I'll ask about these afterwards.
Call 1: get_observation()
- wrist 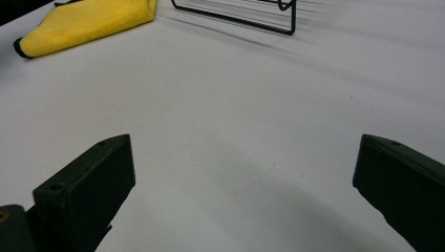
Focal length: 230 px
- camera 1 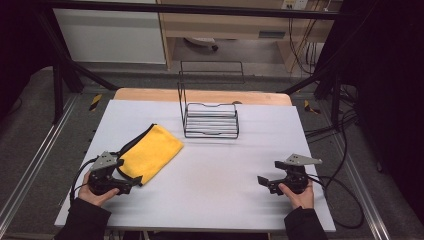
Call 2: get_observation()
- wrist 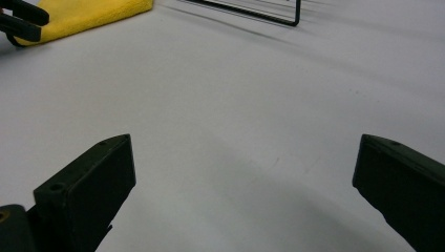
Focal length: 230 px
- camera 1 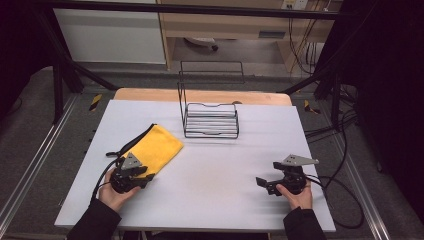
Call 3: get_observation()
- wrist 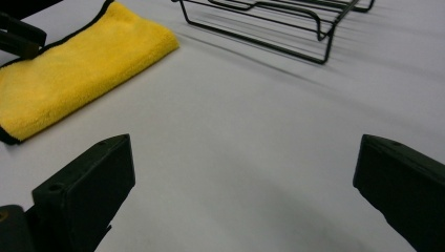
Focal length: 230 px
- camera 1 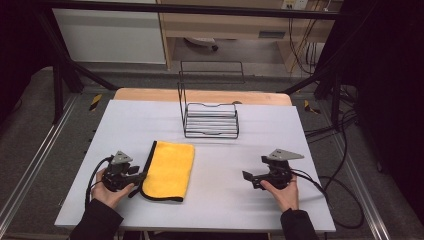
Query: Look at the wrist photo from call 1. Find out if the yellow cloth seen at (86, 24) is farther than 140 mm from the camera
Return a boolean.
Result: True
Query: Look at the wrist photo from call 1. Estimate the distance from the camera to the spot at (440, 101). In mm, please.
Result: Looks like 154 mm.
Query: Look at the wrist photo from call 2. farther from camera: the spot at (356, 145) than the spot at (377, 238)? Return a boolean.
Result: True
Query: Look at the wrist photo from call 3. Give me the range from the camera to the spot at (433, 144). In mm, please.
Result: It's about 150 mm away.
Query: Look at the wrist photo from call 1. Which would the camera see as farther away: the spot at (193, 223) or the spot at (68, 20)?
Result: The spot at (68, 20) is further away.
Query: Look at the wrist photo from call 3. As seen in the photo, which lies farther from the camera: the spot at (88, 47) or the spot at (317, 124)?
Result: I think the spot at (88, 47).
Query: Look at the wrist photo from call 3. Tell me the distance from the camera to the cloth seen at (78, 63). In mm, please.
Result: It's 267 mm away.
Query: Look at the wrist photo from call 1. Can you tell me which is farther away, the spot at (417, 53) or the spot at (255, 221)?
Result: I think the spot at (417, 53).
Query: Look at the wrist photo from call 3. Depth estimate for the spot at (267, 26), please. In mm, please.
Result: Roughly 276 mm.
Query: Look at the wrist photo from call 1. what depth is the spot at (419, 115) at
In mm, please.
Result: Approximately 151 mm.
